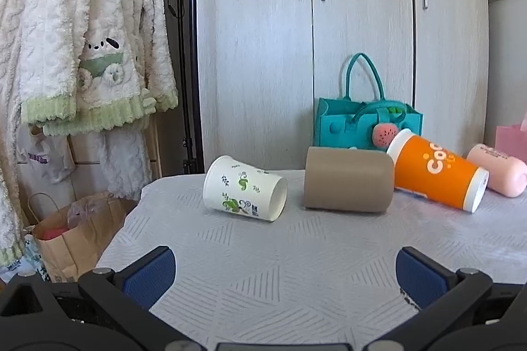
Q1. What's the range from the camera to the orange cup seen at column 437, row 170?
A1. Estimated at 41.2 cm.

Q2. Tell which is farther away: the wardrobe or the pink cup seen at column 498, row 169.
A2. The wardrobe is more distant.

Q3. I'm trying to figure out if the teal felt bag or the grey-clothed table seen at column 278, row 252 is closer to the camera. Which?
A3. The grey-clothed table, by the look of it.

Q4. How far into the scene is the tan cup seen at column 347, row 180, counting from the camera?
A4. Around 39.0 cm.

